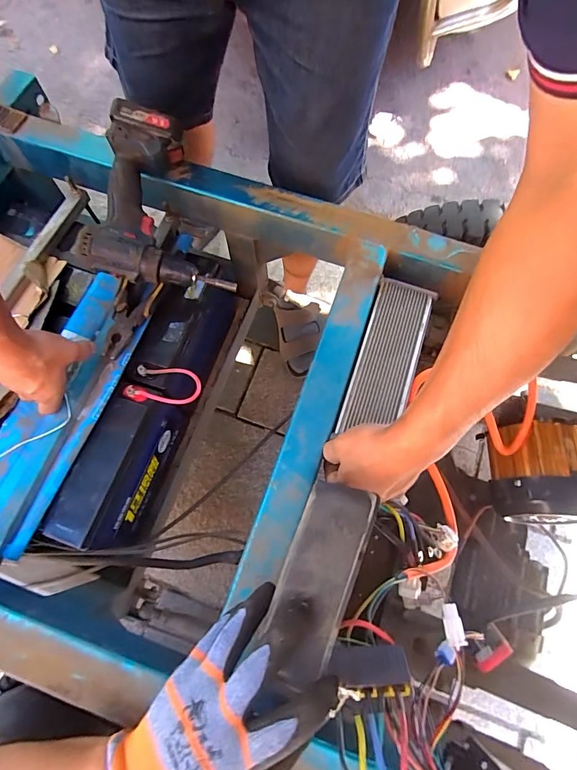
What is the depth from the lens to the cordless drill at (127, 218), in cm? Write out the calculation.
Edge pixels: (151, 111), (152, 284)
Real size across the view ≈ 24.3 cm
Apparent size = √((152 − 151)² + (284 − 111)²) = 173 px
Focal length ≈ 390 px
Distance from the camera = focal length × real size ÷ apparent size = 390 × 24.3 ÷ 173 = 54.8 cm
